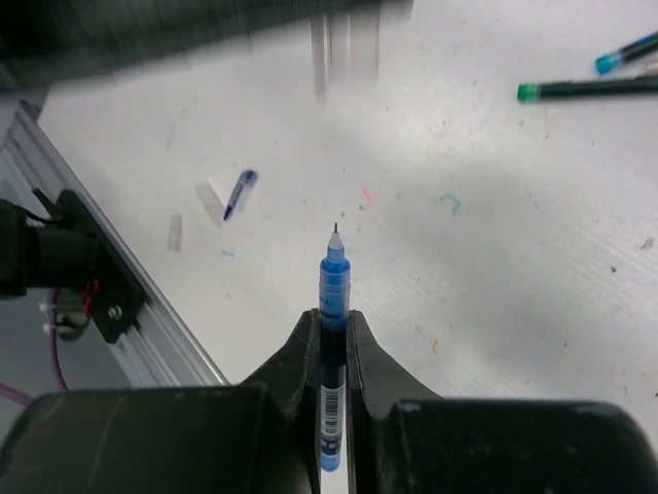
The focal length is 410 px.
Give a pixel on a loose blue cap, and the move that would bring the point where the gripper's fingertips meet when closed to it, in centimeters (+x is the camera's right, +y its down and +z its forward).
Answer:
(240, 192), offset (-8.4, -7.1, 20.5)

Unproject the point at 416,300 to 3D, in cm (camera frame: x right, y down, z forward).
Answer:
(5.3, 3.1, 27.0)

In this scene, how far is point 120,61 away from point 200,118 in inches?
13.36

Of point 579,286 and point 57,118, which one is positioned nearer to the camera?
point 579,286

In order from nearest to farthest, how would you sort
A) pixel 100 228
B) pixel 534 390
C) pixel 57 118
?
pixel 534 390
pixel 100 228
pixel 57 118

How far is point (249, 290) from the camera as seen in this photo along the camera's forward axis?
34.1cm

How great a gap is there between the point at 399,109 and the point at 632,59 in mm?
136

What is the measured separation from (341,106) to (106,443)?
30.8cm

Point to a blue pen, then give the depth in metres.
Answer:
[333, 289], 0.120 metres

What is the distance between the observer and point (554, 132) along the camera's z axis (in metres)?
0.237

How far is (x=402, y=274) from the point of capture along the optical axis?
0.277 metres

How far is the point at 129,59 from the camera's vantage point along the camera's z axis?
0.073 metres

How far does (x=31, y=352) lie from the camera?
503 millimetres

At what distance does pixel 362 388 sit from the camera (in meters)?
0.079

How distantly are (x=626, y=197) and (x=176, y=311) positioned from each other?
14.24 inches

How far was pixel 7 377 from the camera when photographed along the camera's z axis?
1.726 ft

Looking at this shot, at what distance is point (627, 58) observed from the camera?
0.217m

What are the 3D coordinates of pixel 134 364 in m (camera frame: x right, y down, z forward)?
(-0.202, 0.111, 0.400)

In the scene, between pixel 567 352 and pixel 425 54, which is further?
pixel 425 54

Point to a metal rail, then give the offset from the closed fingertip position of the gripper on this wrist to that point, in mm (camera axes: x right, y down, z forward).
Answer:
[146, 284], offset (-190, 13, 255)
